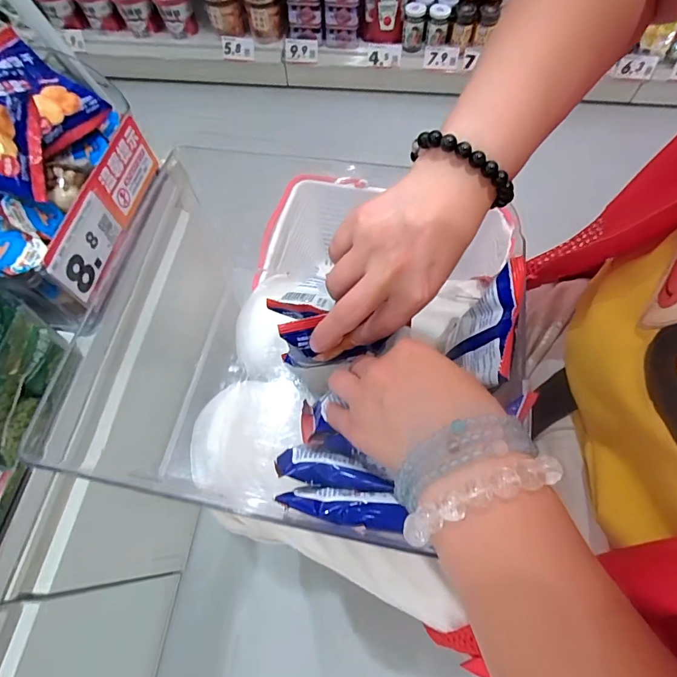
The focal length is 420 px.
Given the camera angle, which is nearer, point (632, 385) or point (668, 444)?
point (668, 444)

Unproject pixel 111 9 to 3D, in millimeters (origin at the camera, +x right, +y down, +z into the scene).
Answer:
(-606, -878, 1112)

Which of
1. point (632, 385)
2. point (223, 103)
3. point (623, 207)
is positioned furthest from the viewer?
point (223, 103)

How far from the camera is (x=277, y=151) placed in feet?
4.416

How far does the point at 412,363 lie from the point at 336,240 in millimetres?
95

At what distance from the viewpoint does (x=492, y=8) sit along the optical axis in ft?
3.452

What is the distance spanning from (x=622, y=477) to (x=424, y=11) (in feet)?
4.117

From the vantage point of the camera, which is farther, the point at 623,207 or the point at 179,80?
the point at 179,80

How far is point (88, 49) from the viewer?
1.177 m

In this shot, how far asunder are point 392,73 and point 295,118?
308 millimetres

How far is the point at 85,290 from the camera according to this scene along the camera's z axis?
390 mm

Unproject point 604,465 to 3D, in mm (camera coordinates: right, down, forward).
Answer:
(159, 76, 250)

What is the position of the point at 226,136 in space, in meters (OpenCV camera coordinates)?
(-0.342, -0.614, 1.268)

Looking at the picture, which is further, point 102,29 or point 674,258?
point 102,29

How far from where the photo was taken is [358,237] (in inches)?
9.93

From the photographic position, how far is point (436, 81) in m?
1.198

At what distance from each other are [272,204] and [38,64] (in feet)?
3.618

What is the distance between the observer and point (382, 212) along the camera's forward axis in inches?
9.83

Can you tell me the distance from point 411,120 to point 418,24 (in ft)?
0.842

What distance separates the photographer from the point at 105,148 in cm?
40.7

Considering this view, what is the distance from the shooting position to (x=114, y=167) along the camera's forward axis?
41.3 cm

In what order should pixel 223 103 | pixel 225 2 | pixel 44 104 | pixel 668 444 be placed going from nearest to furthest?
pixel 668 444
pixel 44 104
pixel 225 2
pixel 223 103

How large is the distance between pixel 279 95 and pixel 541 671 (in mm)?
1409
